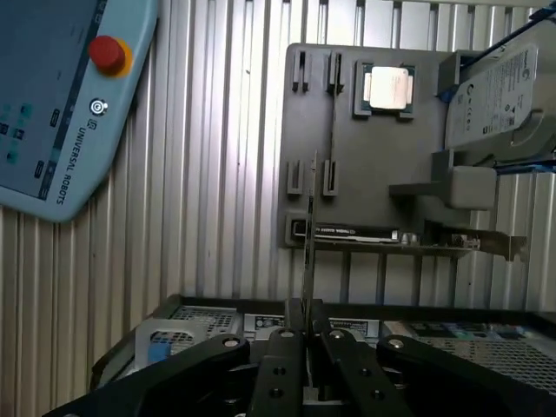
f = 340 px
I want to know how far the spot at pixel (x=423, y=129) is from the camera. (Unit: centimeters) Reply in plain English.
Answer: The spot at pixel (x=423, y=129) appears at a camera distance of 36.1 centimeters.
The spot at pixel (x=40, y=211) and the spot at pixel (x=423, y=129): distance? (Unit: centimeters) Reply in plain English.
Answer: The spot at pixel (x=423, y=129) lies at a distance from the spot at pixel (x=40, y=211) of about 40.4 centimeters.
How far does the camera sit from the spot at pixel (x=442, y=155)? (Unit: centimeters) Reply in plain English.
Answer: From the lens, the spot at pixel (x=442, y=155) is about 33.9 centimeters away.
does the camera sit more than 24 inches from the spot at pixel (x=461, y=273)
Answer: no
